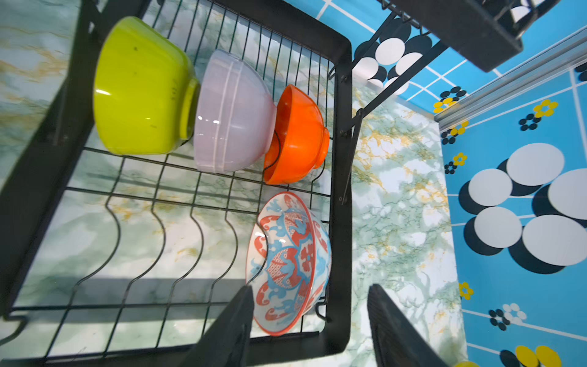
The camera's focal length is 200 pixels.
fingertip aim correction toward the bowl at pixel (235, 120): 6.1cm to the left, then 5.2cm up
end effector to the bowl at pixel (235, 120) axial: 11.5cm
